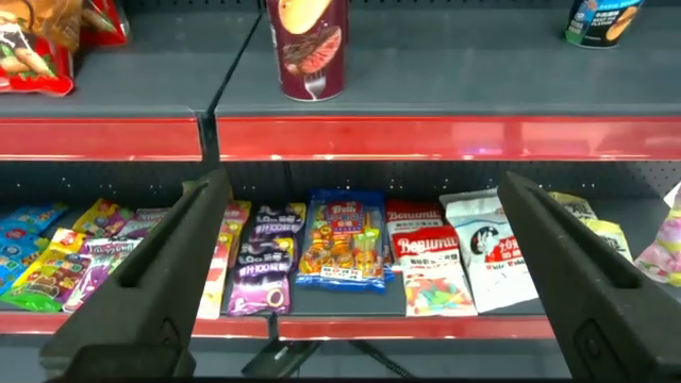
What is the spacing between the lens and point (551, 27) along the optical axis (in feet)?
1.53

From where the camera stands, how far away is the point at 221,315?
615mm

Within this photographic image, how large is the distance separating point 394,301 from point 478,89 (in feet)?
1.33

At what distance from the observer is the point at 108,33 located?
44.7cm

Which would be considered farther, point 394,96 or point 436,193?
point 436,193

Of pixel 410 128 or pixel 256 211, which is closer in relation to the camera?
pixel 410 128

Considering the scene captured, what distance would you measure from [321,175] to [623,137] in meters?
0.53

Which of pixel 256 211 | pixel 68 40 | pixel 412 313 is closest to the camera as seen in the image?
pixel 68 40

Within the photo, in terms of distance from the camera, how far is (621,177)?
76.9 centimetres

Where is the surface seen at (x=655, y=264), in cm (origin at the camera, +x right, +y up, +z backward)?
(59.0, -12.4, -64.4)

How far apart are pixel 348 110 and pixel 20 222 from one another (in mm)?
864

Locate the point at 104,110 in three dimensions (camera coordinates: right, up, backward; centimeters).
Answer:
(-22.5, 8.4, -33.3)

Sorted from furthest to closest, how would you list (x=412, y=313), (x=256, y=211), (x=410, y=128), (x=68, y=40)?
(x=256, y=211) > (x=412, y=313) > (x=68, y=40) > (x=410, y=128)

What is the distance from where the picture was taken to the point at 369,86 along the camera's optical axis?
35.3cm

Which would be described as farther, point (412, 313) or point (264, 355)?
point (264, 355)

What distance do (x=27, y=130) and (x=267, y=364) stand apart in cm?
75.5

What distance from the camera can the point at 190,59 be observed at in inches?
16.16

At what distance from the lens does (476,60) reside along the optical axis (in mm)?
398

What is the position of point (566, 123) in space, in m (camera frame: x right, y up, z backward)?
(0.206, 0.067, -0.313)

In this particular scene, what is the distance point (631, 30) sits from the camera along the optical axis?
455mm

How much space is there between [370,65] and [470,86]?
0.11m

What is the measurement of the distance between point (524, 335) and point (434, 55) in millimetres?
517

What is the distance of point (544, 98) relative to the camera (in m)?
0.33
